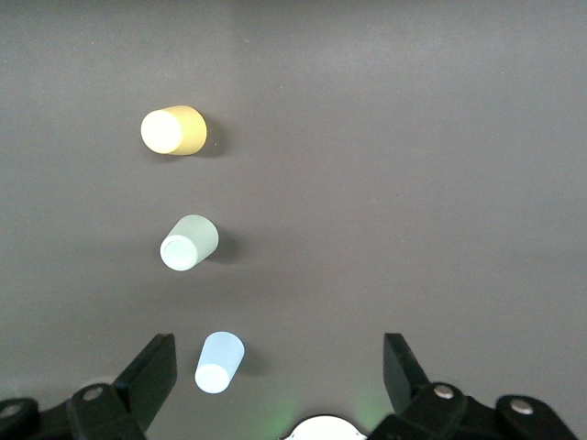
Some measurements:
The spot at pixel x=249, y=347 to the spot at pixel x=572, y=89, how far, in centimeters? 66.6 centimeters
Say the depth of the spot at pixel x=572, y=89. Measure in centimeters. 51.5 centimeters
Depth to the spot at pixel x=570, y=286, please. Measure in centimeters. 59.8 centimeters
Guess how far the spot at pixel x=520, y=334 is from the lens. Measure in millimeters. 626 millimeters
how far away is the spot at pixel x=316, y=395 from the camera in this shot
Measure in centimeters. 67.9 centimeters
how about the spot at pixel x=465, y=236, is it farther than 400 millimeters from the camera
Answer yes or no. Yes
